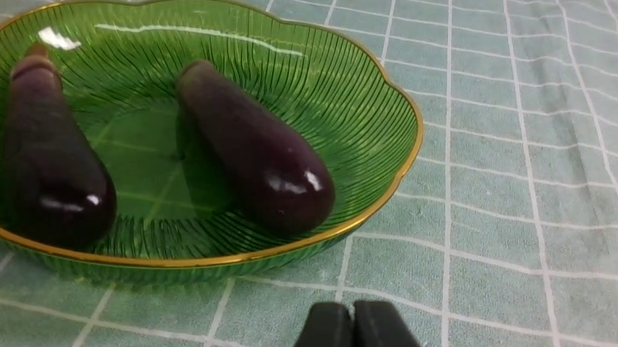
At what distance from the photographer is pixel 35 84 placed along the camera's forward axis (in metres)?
0.367

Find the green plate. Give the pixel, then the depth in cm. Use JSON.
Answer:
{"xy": [362, 78], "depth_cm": 42.4}

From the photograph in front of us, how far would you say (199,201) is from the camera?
1.207 feet

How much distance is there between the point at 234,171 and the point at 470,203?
0.133 m

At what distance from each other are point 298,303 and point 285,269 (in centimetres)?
2.1

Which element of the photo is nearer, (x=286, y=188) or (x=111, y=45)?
(x=286, y=188)

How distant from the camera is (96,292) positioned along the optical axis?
1.021 ft

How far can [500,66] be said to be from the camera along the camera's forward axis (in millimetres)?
532

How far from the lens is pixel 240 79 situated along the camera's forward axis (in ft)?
1.492

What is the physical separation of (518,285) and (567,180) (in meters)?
0.106

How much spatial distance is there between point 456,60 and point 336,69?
13.5 centimetres

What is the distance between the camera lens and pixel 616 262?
359mm

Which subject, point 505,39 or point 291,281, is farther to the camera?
point 505,39

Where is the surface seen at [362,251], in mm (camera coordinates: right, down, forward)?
(26, 38, 346)

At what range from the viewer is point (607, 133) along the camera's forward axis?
0.466m

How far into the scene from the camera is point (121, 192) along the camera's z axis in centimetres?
36.7

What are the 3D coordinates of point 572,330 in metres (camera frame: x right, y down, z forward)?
(0.118, 0.070, 0.319)

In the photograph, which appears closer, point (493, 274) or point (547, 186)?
point (493, 274)
